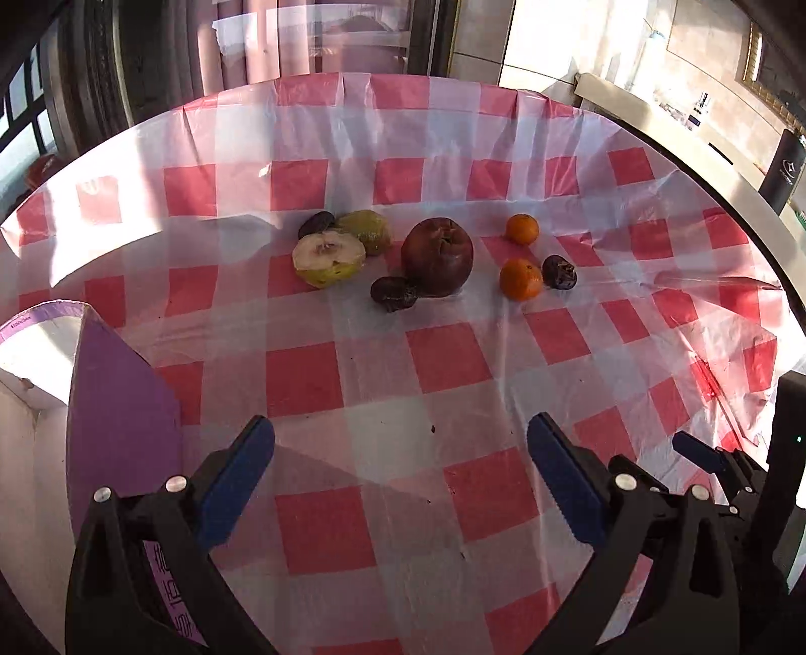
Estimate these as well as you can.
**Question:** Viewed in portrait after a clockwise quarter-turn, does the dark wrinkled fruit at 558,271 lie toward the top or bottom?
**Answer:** bottom

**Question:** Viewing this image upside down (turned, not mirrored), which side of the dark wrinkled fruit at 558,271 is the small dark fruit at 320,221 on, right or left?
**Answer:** right

